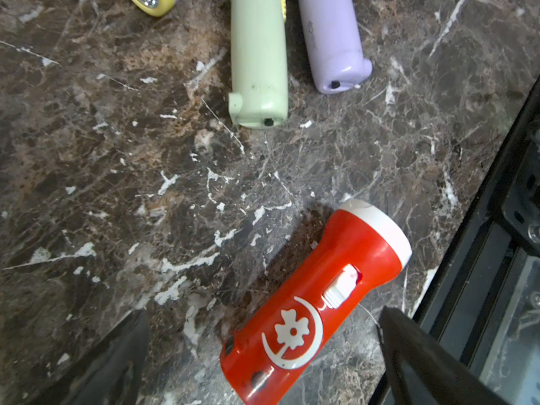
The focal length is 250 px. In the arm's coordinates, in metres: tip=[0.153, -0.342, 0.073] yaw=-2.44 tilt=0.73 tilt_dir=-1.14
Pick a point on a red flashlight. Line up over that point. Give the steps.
Red flashlight: pixel (359, 257)
Going straight down, the gripper lands at: (240, 292)
Error right in the picture ≈ 0.058 m
Error up in the picture ≈ 0.020 m
Picture right, in the arm's axes = (cos(yaw), sin(yaw)) = (cos(-2.44), sin(-2.44)) = (-0.764, -0.645)
Picture up, in the arm's axes = (-sin(yaw), cos(yaw)) = (0.645, -0.764)
Move = error right * picture right + error up * picture up = 0.058 * (-0.764, -0.645) + 0.020 * (0.645, -0.764) = (-0.031, -0.053) m
New position = tip + move = (0.153, -0.342) + (-0.031, -0.053) = (0.122, -0.395) m
Distance to move = sqrt((-0.031)^2 + (-0.053)^2) = 0.061 m
Lined up before the move (within 0.02 m)? 0.061 >= 0.02, so no
